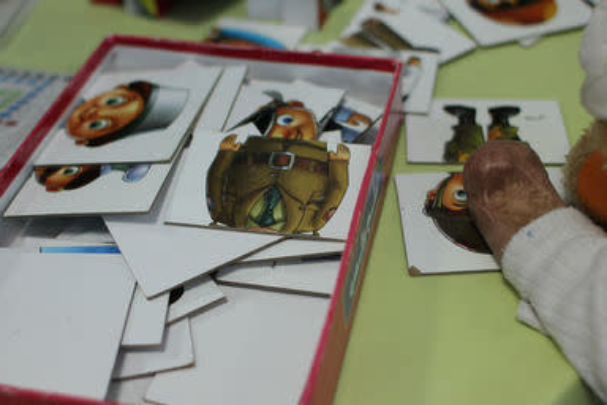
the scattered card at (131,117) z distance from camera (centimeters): 55
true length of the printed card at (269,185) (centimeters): 9
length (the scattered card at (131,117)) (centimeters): 11
